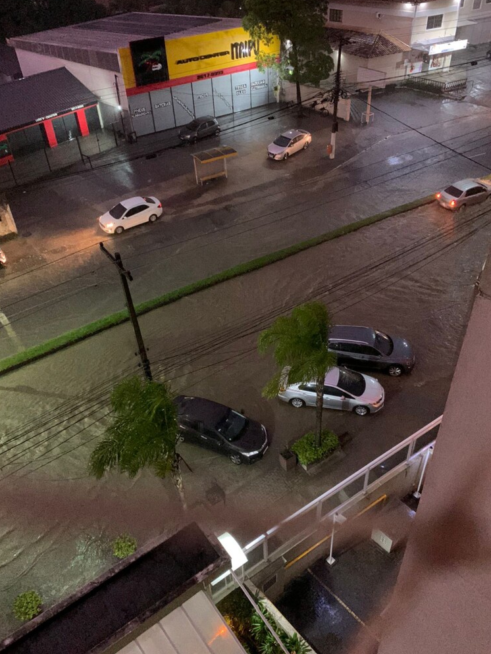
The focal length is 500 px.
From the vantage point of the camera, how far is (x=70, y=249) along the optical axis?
20.6 meters

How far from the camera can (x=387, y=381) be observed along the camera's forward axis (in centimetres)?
1468

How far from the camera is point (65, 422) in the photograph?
13.9m

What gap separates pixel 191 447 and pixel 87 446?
9.05 ft

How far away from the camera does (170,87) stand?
1149 inches

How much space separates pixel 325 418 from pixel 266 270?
7167mm

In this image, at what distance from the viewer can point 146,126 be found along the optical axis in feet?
96.8

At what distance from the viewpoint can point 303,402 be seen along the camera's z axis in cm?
1394

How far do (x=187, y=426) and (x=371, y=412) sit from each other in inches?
194

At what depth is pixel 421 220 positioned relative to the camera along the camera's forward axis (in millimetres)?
21456

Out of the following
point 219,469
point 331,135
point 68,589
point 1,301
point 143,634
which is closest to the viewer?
point 143,634

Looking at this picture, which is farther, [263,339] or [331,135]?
[331,135]

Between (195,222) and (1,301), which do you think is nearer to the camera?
(1,301)

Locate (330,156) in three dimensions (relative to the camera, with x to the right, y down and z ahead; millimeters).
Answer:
(4430, -8876, 26092)

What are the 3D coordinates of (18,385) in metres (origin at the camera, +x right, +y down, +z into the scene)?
(-6.74, 1.72, 15.03)

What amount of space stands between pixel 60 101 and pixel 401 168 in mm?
18828

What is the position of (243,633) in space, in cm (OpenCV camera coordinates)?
(-3, 516, 856)

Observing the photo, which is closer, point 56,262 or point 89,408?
point 89,408

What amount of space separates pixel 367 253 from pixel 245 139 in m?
13.4

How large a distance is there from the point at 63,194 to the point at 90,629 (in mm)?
22327

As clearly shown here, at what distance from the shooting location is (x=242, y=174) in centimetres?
2546

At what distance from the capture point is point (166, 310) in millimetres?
17466

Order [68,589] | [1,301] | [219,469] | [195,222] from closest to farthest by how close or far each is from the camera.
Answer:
[68,589] < [219,469] < [1,301] < [195,222]
